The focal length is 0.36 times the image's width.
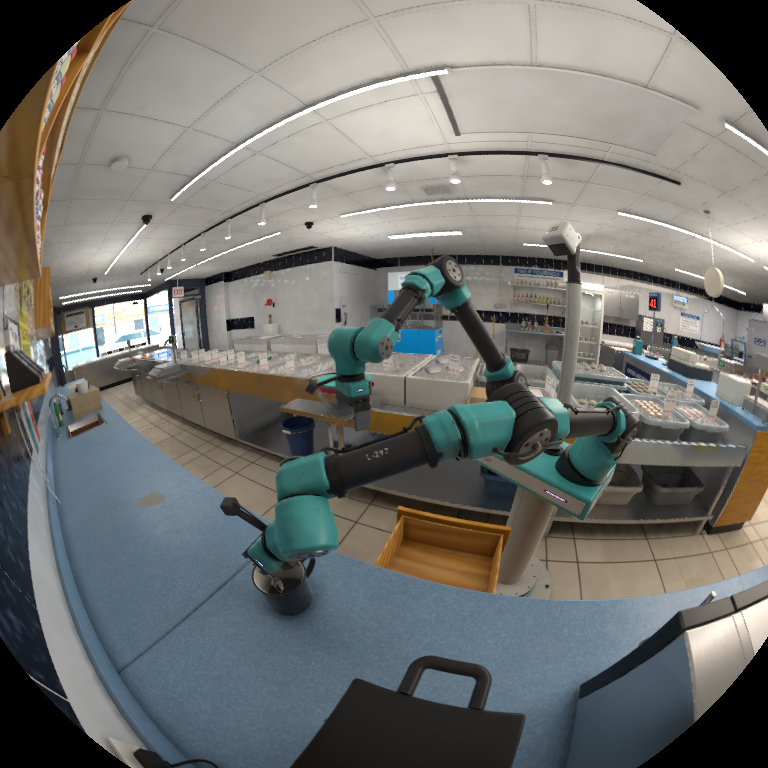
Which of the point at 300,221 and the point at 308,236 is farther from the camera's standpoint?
the point at 308,236

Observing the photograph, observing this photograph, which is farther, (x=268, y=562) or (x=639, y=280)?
(x=639, y=280)

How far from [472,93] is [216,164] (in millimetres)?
1635

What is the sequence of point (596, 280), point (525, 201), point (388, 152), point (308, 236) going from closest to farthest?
point (388, 152), point (525, 201), point (308, 236), point (596, 280)

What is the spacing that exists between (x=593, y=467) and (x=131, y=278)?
23.409 ft

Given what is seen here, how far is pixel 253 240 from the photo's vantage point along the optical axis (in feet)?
11.393

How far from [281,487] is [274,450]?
210.8 centimetres

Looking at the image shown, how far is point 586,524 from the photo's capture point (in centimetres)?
133.7

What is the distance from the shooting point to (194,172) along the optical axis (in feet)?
4.132

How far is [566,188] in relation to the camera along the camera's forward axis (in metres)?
1.617

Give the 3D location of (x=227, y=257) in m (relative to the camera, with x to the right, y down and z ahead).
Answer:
(-2.987, -2.414, 4.326)

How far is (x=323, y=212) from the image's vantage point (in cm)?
274.4

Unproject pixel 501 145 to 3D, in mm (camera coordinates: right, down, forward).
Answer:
(777, -1577, 1232)

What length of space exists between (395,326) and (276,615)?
689 millimetres

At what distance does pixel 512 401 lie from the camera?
40.7 cm

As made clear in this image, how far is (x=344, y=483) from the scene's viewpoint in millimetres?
366

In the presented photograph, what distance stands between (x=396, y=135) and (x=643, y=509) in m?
2.866

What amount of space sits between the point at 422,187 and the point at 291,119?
1485 millimetres

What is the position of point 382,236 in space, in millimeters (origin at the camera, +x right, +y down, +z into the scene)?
(-24, -2395, 4067)

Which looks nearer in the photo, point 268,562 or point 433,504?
point 268,562

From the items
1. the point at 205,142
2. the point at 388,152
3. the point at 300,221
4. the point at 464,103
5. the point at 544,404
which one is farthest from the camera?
the point at 300,221

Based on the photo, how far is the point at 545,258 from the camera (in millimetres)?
4723

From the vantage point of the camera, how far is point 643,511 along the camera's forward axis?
3.526 ft
